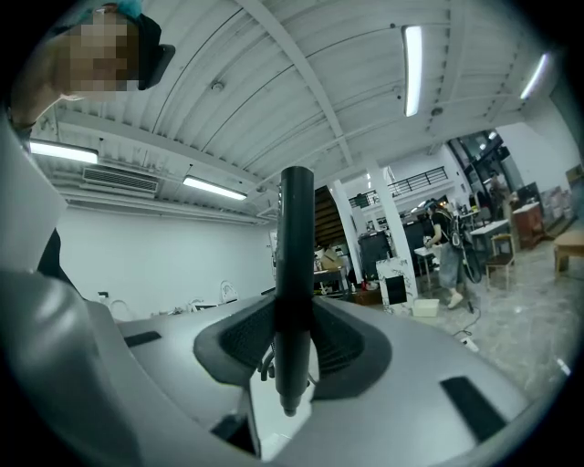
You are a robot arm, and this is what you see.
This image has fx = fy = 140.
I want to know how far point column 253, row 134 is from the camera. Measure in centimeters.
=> around 154.3cm
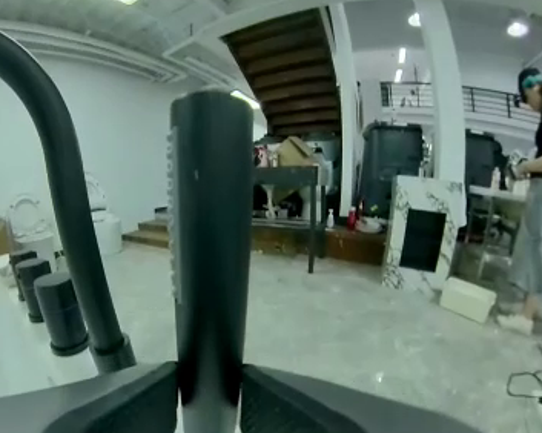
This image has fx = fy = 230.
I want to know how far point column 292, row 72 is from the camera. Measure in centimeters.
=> around 311.7cm
